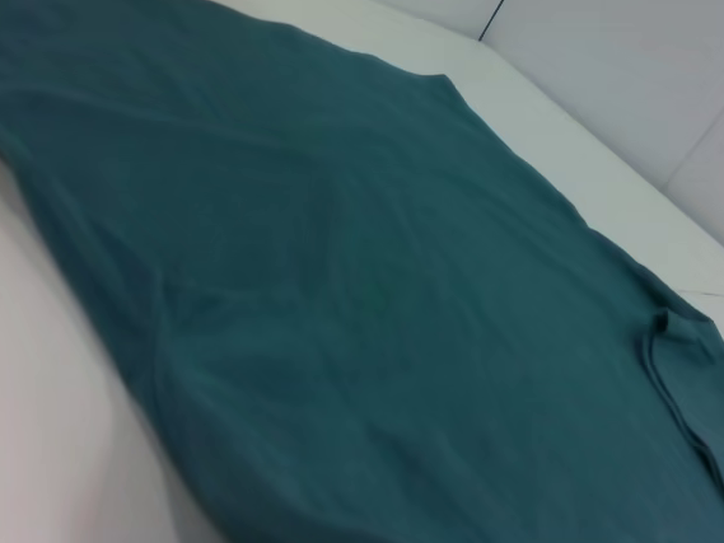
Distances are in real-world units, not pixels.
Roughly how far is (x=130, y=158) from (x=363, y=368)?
0.555ft

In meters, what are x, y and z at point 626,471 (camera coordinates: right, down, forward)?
(0.135, 0.102, 0.401)

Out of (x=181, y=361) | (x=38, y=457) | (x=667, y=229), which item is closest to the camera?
(x=38, y=457)

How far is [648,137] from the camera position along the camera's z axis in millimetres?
991

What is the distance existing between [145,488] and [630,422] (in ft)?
0.961

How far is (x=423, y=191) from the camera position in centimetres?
57.8

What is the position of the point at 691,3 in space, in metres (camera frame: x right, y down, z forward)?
(0.399, -0.326, 0.952)

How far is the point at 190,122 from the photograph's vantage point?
0.480 m

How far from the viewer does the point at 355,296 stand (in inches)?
16.20

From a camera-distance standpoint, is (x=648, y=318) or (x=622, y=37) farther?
(x=622, y=37)

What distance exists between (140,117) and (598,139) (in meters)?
0.742

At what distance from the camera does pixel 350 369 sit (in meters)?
0.357

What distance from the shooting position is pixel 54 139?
1.277 feet

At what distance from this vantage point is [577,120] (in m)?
1.067

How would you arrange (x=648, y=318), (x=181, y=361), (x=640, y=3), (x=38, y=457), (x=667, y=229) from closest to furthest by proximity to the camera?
(x=38, y=457)
(x=181, y=361)
(x=648, y=318)
(x=667, y=229)
(x=640, y=3)

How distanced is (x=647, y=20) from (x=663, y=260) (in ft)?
1.318

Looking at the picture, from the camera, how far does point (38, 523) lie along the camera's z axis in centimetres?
22.9

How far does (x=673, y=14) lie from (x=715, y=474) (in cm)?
70.7

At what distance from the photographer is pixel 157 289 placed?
32.8 centimetres

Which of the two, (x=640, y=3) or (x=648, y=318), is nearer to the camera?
(x=648, y=318)

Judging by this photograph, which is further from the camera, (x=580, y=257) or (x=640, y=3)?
(x=640, y=3)

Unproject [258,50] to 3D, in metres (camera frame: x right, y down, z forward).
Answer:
(-0.085, -0.184, 0.643)

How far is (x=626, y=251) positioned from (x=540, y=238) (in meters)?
0.136
